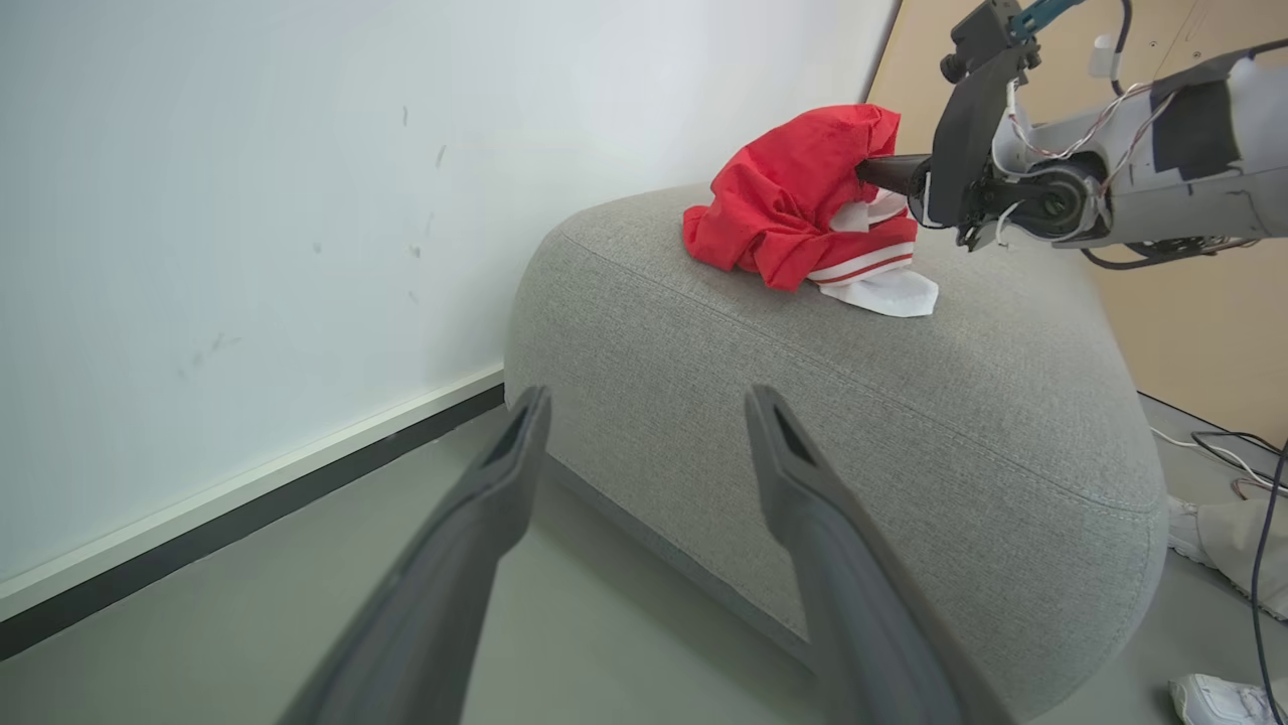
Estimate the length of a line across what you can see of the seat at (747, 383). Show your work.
Real size ≈ 51.7 cm
Edges: (513, 303), (1165, 528)
Apparent size = √((1165 − 513)² + (528 − 303)²) = 690 px
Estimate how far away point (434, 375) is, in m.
0.59
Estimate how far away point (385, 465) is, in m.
0.58
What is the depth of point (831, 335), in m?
0.35
